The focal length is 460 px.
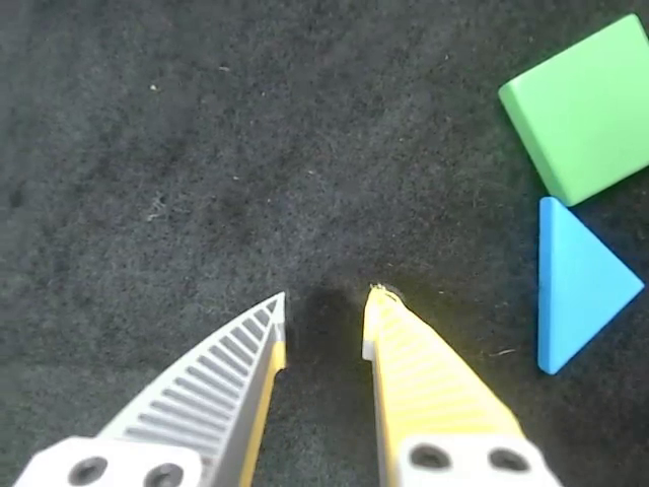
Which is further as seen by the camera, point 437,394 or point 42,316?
point 42,316

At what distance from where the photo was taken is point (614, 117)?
0.112 metres

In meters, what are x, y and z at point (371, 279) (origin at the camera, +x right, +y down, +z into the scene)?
(0.016, 0.012, 0.129)

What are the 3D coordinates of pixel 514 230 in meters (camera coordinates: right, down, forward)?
(0.055, -0.002, 0.126)

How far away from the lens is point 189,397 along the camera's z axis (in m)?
0.088

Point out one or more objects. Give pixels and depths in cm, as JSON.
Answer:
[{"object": "green square", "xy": [583, 107], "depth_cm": 11.3}, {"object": "small blue triangle", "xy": [578, 285], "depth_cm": 11.9}]

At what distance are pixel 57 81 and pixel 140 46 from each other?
0.025 meters

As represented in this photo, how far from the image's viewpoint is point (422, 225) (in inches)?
4.99

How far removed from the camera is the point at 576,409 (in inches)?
5.16

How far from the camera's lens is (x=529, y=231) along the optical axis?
0.412 feet

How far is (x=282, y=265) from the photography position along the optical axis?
0.130 meters

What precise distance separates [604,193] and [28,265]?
16.1cm

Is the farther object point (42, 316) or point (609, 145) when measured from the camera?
point (42, 316)

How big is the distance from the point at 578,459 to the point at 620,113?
0.096m

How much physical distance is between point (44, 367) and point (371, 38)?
0.133 m

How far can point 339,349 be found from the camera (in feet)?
0.435

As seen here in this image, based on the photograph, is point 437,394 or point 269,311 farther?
point 269,311

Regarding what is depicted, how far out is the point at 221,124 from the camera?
0.126 m
